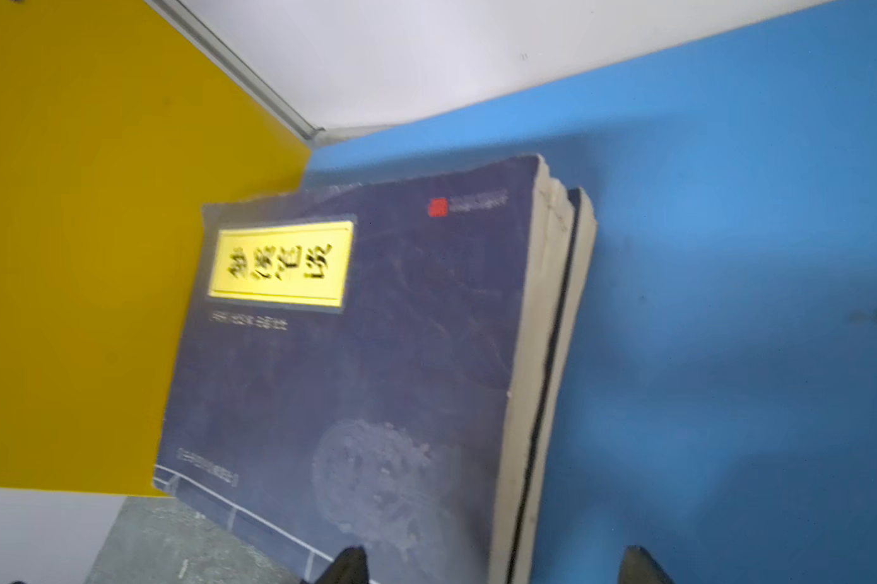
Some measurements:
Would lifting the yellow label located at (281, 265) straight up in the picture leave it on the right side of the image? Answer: no
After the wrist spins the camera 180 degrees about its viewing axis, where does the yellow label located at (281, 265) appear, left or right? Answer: right
